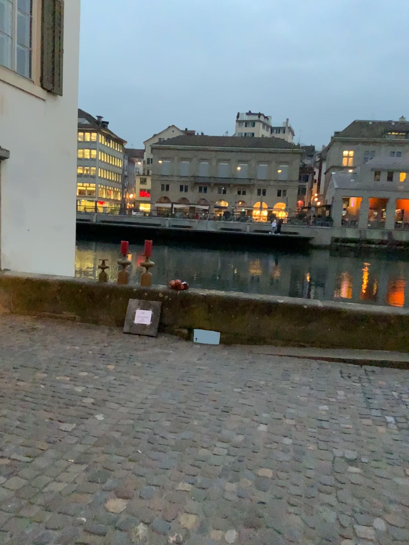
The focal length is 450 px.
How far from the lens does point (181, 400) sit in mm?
3586

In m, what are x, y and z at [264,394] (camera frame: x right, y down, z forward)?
(0.52, 1.09, 3.85)

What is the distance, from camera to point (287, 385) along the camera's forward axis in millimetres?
4109

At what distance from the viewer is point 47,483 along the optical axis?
2326 mm

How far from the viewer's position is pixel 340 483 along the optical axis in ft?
8.11

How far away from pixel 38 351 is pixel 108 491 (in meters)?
2.73

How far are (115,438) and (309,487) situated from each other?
122 centimetres

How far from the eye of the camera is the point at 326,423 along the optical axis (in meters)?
3.27

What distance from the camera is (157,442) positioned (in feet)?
9.28

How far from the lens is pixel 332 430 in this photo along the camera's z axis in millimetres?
3164

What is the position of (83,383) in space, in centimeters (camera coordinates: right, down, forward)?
(-103, 99, 384)

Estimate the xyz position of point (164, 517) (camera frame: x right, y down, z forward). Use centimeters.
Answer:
(-18, 116, 208)

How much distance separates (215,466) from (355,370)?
9.11 feet

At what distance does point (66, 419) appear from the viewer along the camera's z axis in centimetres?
312

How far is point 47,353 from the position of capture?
4.61m
